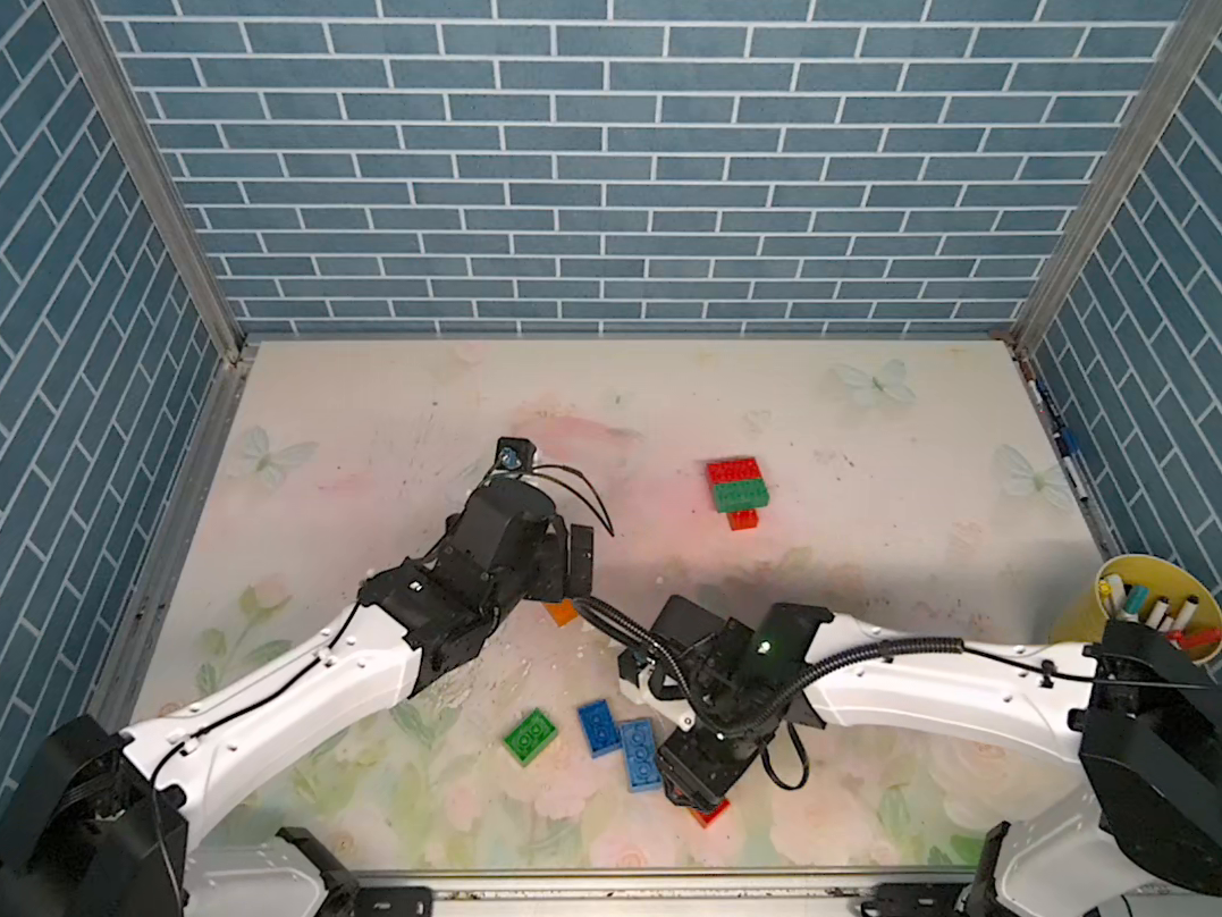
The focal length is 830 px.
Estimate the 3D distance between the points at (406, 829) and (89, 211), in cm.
74.7
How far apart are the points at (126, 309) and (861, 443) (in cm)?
94.9
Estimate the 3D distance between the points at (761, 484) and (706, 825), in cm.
39.5
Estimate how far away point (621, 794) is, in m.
0.832
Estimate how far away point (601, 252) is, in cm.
115.3
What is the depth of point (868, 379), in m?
1.201
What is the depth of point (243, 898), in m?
0.548
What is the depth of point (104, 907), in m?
0.400
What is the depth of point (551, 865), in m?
0.793
